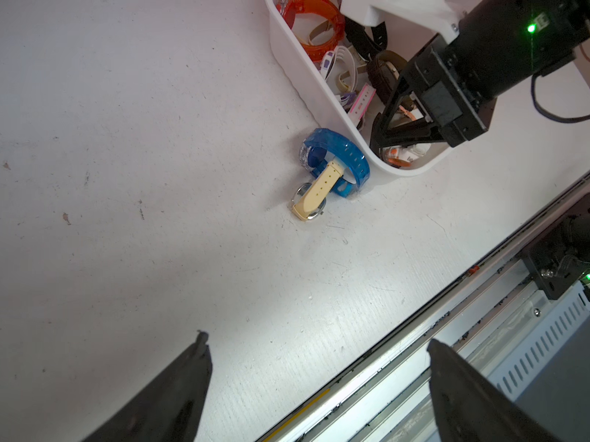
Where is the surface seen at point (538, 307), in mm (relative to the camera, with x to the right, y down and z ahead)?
(312, 104, 291)

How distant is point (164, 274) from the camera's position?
0.767 ft

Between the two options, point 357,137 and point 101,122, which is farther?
point 101,122

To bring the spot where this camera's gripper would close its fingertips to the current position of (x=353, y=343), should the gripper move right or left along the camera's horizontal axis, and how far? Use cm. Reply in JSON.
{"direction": "right", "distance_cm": 5.3}

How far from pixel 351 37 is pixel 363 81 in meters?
0.05

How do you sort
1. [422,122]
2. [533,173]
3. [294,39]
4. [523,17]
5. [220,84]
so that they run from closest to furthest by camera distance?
[523,17], [422,122], [294,39], [220,84], [533,173]

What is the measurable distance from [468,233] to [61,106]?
0.46 m

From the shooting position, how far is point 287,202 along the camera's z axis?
265 millimetres

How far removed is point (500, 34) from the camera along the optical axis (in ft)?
0.46

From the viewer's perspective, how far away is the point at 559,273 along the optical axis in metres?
0.29

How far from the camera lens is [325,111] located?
253mm

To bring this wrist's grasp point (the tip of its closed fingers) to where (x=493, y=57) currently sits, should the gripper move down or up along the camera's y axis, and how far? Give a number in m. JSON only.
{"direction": "up", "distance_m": 0.148}

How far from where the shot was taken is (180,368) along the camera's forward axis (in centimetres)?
8.4

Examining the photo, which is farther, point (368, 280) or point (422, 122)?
point (368, 280)

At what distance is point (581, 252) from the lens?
292 mm

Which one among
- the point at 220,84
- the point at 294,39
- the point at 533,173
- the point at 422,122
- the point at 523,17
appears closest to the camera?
the point at 523,17

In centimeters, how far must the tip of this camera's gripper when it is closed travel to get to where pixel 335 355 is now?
17.1

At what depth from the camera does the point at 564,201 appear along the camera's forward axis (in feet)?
1.09

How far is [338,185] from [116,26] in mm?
278

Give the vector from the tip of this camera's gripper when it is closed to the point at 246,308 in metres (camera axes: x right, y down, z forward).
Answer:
(-0.053, 0.028, 0.144)

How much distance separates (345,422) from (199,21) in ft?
1.40

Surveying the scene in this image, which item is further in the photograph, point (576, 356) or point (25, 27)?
point (576, 356)

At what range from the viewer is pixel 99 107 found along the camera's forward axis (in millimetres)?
252

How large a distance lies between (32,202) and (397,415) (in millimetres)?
380

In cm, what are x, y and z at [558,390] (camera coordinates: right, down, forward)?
(31.7, 19.2, 27.2)

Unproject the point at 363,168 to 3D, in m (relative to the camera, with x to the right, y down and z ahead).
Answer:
(0.064, -0.046, 0.223)

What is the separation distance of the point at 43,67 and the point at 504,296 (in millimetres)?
548
